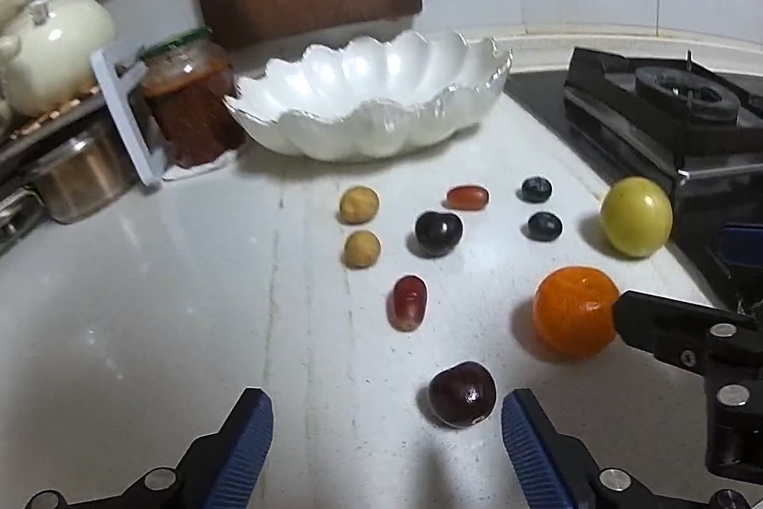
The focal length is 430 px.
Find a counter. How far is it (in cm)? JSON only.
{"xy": [112, 341], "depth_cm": 25.3}
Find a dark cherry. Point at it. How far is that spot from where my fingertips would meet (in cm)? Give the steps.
Where the fingertips would meet: pixel (385, 396), depth ≈ 13.1 cm
Dark cherry: pixel (462, 393), depth ≈ 17.2 cm
Ahead = object depth - fingertip depth = 17.2 - 13.1 = 4.1 cm
Right of the fingertips ≈ 3.1 cm
Down from the fingertips ≈ 1.1 cm
Distance = sqrt(ahead^2 + right^2 + down^2) = sqrt(4.1^2 + 3.1^2 + 1.1^2) = 5.3 cm
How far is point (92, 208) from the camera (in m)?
0.404
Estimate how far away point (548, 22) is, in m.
0.504
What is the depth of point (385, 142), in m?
0.320
